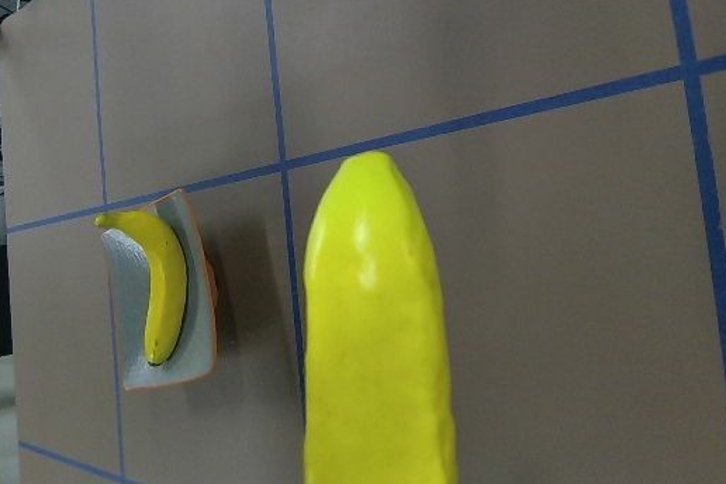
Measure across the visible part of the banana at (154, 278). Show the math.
Physical span ≈ 15.9 cm
Edge pixels: (129, 211), (177, 338)
Apparent span = √((177 - 129)² + (338 - 211)²) = 136 px
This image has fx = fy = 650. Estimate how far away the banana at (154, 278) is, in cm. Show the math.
Depth = focal length × physical span / apparent span = 650 × 15.9 / 136 = 76.0 cm
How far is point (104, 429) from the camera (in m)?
0.988
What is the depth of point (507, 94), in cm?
51.8
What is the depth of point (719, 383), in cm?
41.4
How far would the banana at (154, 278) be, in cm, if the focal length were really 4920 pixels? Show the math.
Depth = focal length × physical span / apparent span = 4920 × 15.9 / 136 = 575.2 cm
